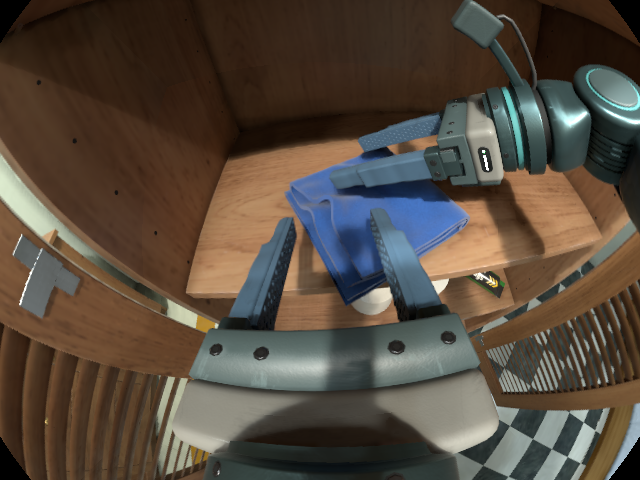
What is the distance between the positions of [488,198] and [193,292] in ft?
1.290

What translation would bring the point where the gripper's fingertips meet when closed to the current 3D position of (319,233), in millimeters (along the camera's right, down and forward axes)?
(-10, 6, 61)

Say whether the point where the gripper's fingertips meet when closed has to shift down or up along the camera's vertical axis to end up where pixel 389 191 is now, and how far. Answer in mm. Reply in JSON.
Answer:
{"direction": "up", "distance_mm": 40}

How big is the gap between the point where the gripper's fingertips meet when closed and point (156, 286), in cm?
18.8

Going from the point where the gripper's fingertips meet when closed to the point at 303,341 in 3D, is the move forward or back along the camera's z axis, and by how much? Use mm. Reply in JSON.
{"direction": "back", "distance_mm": 108}

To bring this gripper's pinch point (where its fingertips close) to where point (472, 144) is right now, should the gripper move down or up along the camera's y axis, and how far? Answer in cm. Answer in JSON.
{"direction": "up", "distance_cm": 4.5}

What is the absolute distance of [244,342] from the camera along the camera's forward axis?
60 mm

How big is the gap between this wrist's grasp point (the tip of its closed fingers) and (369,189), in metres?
0.104

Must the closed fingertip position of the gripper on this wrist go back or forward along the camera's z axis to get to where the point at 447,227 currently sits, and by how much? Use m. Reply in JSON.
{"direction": "forward", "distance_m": 0.030}

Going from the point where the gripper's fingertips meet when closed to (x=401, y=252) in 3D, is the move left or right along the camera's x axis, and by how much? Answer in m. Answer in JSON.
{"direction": "right", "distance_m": 0.031}

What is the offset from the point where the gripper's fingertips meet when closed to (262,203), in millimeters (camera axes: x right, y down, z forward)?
(-85, -35, 122)

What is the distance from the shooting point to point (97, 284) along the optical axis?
114 mm

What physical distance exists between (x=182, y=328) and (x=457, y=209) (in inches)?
13.01

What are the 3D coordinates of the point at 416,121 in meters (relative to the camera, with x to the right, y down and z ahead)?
(0.092, -0.114, 0.183)

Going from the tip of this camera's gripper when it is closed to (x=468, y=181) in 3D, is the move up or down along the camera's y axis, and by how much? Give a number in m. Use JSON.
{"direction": "up", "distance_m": 0.027}

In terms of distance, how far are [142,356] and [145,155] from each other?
0.206 metres

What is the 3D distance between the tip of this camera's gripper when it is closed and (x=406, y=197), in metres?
0.105

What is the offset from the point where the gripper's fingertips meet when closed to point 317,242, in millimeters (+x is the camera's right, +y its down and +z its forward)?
(-12, 15, 63)

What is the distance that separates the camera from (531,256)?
189 millimetres

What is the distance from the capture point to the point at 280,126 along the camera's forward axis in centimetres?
40.4
